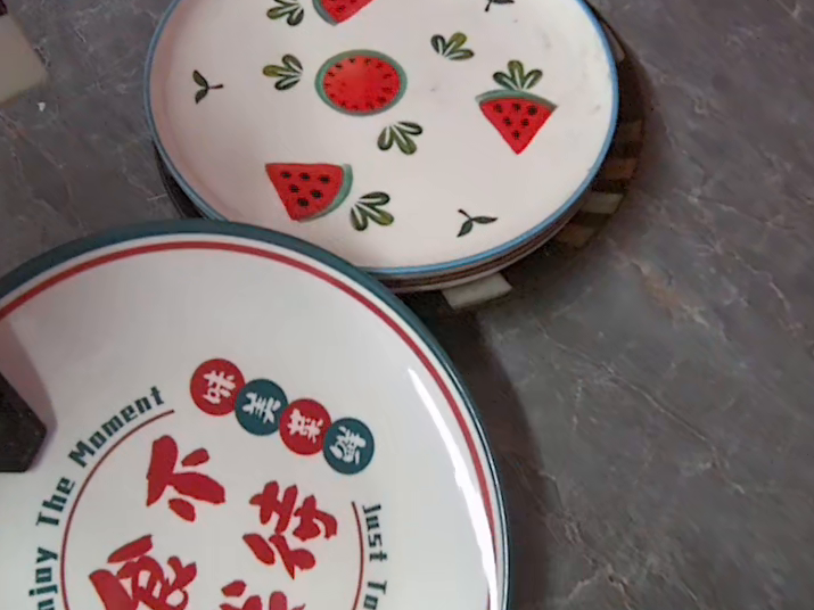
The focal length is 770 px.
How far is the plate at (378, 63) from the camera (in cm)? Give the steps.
Actual span: about 20.6 cm
Opposite edges: (169, 9), (598, 168)
Span in pixels = sqrt((598 - 169)^2 + (168 - 9)^2) = 458 px
Depth = focal length * actual span / span in pixels = 770 * 20.6 / 458 = 34.6 cm
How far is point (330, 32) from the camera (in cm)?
36.8
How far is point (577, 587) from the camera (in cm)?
27.2
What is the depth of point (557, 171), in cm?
31.9
